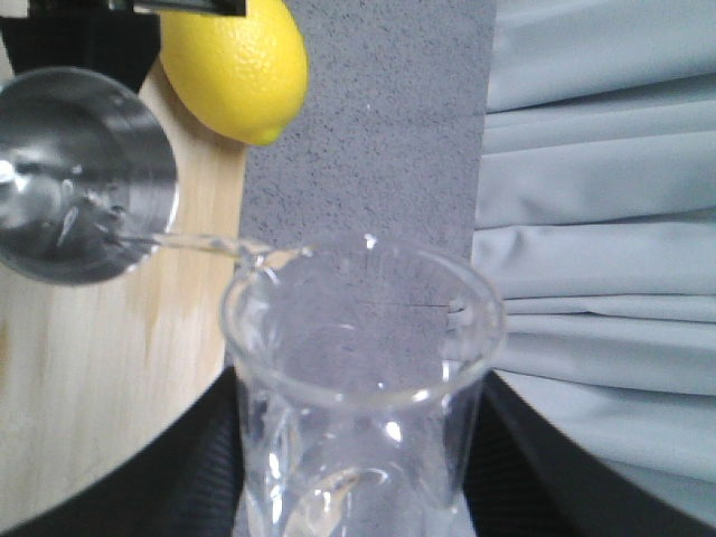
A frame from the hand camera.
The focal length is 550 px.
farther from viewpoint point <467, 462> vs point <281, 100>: Point <281, 100>.
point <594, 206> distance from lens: 51.6 centimetres.
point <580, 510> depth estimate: 6.6 centimetres.
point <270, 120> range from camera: 25.9 centimetres.
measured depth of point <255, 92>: 24.4 centimetres.
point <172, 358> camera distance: 28.8 centimetres.
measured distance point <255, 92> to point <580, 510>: 21.9 centimetres.
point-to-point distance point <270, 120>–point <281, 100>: 1.1 centimetres.
